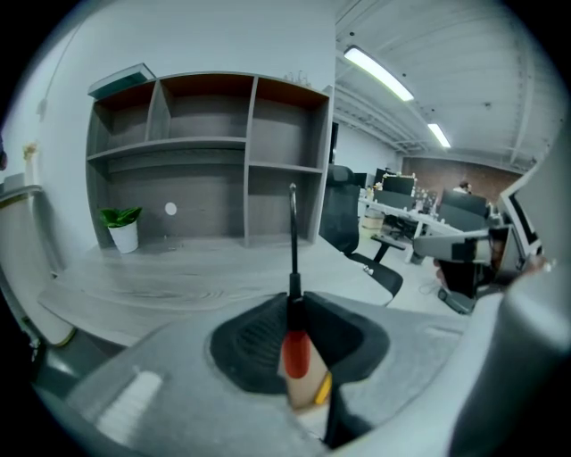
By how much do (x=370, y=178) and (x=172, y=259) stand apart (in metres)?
4.303

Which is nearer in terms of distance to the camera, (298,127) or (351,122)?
(298,127)

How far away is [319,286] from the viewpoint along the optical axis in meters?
0.300

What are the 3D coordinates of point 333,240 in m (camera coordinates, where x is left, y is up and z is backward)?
(-0.302, -0.115, -0.947)

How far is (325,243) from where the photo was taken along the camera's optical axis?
53.6 centimetres

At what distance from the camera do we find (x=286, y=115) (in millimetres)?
440

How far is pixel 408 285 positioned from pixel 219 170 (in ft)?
6.689

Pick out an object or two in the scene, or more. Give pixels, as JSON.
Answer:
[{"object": "red-handled screwdriver", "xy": [295, 349]}]

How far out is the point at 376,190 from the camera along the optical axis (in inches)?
86.45

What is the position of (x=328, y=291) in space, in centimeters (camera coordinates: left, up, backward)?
(-8.5, -15.3, -28.4)

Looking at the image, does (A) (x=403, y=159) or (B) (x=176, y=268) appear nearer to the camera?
(B) (x=176, y=268)

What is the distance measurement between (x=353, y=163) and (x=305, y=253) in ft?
11.921

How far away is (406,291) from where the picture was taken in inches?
44.61

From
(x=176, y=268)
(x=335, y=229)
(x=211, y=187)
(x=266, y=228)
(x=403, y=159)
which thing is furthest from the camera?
(x=403, y=159)

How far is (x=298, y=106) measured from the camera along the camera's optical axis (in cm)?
43.5

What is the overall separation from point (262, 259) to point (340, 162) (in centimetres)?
345.5

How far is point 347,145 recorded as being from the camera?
3022 mm

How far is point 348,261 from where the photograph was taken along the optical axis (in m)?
0.412
